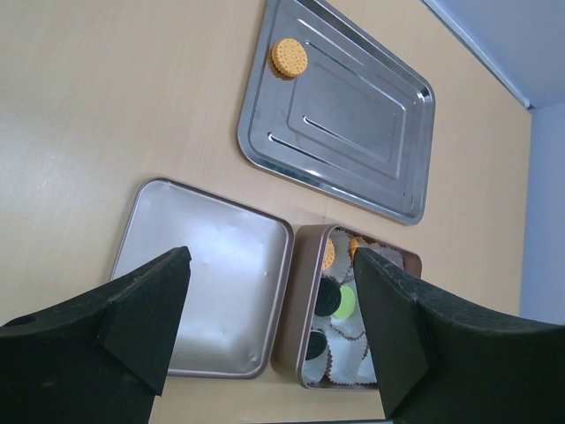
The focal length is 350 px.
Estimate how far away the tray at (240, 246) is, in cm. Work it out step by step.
Actual size ≈ 18.5 cm
Edge pixels: (173, 375), (225, 198)
Size in the image = sqrt((225 - 173)^2 + (375 - 198)^2) = 184 px
Depth = focal length * actual size / size in the image = 350 * 18.5 / 184 = 35.2 cm
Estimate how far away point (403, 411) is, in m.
0.092
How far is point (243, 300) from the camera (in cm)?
38.5
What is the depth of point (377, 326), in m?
0.115
